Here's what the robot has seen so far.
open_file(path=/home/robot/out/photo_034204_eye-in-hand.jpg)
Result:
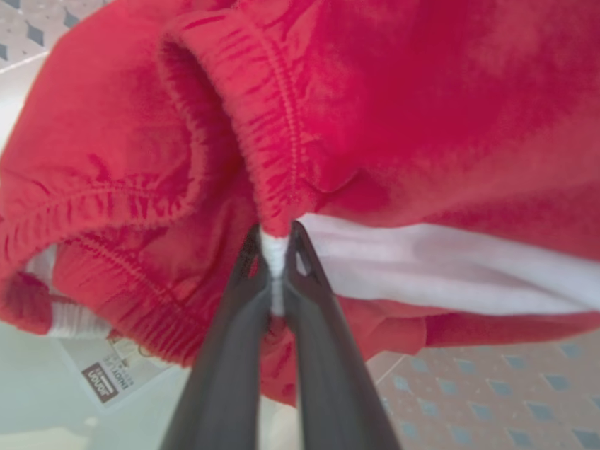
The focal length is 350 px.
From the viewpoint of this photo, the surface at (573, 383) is 5 inches away.
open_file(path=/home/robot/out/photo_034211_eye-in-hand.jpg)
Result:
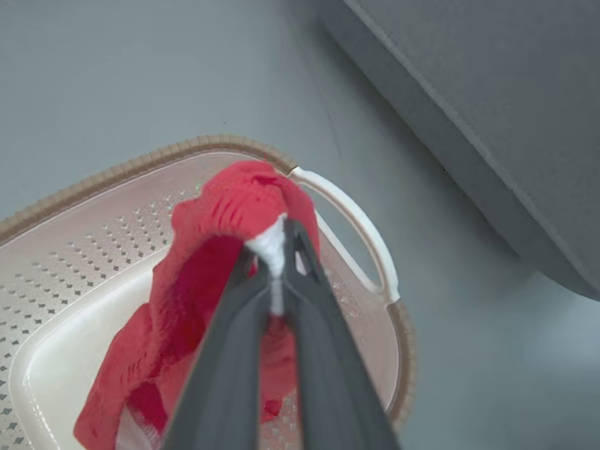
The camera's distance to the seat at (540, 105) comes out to 11 inches.
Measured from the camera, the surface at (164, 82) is 16 inches away.
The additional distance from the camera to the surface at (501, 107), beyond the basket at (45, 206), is 4 inches.
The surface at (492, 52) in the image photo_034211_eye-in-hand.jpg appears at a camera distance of 12 inches.
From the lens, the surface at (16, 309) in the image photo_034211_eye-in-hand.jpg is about 10 inches away.
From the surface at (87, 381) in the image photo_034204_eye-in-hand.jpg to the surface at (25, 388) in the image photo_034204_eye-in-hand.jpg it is 1 inch.
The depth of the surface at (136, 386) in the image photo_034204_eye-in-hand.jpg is 6 inches.
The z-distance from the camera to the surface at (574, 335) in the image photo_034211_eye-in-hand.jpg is 18 inches.
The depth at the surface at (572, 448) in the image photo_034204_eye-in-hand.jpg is 4 inches.
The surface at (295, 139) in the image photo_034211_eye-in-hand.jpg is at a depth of 17 inches.
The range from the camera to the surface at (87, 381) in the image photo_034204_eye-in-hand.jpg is 6 inches.
